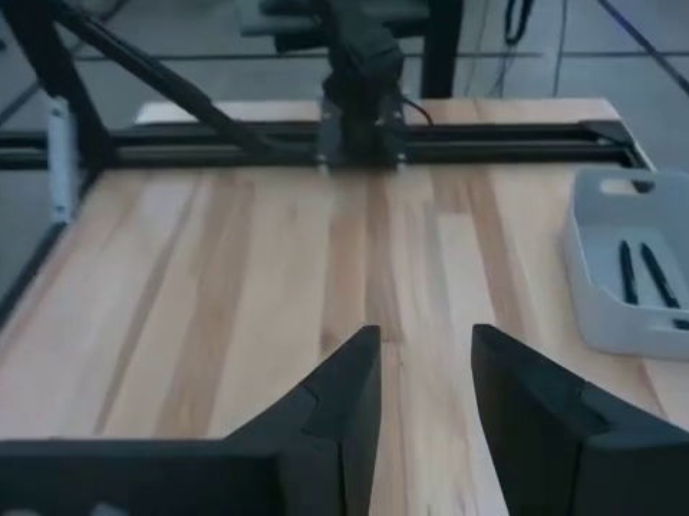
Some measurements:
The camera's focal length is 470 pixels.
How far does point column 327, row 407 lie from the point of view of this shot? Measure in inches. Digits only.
2.6
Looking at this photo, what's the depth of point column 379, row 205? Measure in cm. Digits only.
59.0
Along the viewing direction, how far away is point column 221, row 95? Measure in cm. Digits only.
272.6
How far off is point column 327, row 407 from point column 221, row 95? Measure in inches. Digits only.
114.5
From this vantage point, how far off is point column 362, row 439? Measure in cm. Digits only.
7.4
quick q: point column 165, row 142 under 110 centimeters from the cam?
Yes.
